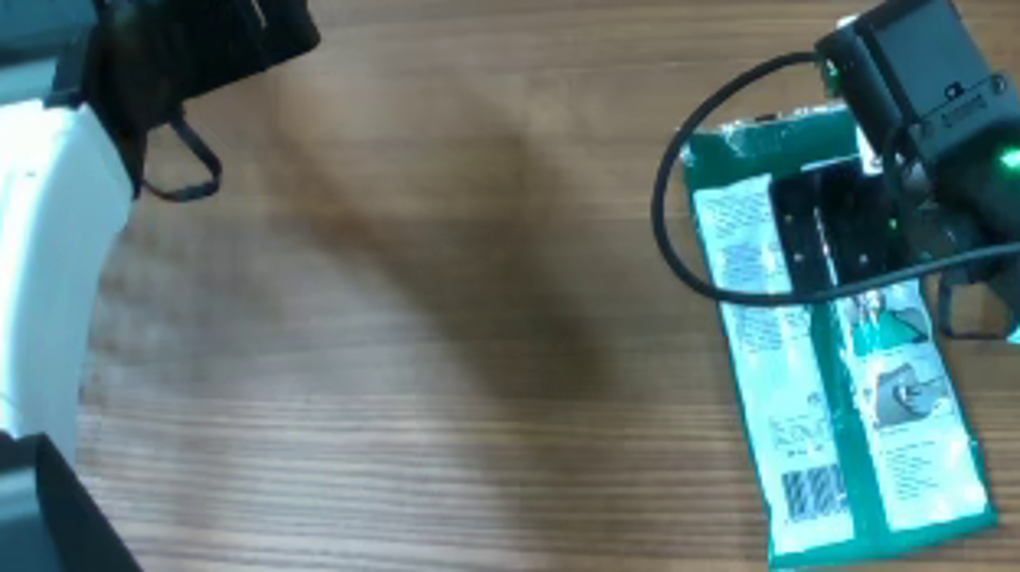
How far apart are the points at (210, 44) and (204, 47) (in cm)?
1.0
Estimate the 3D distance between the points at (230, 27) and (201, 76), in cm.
2.9
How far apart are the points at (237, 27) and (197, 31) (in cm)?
2.0
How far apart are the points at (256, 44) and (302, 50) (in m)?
0.028
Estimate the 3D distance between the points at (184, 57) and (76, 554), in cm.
34.4
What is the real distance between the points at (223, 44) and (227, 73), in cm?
1.5
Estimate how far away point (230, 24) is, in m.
0.752
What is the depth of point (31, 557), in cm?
43.1
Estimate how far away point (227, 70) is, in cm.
76.1
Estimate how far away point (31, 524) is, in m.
0.428
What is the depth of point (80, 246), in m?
0.548
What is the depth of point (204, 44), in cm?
74.5
